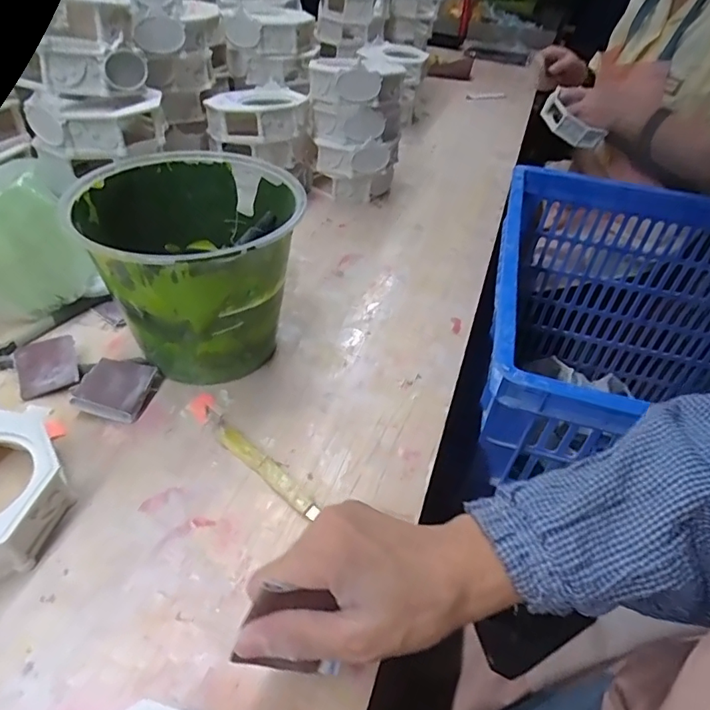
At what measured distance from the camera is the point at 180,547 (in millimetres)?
312

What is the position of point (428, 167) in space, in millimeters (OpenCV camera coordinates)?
(111, -282, 759)

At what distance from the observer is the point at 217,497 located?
33.9 cm

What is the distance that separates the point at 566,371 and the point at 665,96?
52.5 centimetres

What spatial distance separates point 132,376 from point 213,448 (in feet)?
0.30

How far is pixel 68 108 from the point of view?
442mm

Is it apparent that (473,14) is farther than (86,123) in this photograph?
Yes

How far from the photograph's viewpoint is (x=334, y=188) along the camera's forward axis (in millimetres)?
655

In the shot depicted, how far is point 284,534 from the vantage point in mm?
324

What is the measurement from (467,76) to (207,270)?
1.02 metres

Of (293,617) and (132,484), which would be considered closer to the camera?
(293,617)

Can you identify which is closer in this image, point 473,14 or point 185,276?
point 185,276

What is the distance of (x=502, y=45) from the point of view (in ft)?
4.68

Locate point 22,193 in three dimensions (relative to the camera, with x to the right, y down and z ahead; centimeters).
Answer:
(-26.0, -12.7, 39.3)

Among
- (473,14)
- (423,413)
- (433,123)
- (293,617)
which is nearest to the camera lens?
(293,617)

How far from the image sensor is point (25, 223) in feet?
1.33

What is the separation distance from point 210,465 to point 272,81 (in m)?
0.51

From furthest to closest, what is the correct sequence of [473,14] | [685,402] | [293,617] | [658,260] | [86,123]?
1. [473,14]
2. [658,260]
3. [86,123]
4. [685,402]
5. [293,617]

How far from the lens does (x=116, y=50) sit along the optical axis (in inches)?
17.28

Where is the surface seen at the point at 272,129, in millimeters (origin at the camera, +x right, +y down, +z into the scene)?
(-93, -255, 570)

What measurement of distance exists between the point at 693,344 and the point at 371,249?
621 mm

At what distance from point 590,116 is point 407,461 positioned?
0.86 m

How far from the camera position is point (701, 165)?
85.2 cm
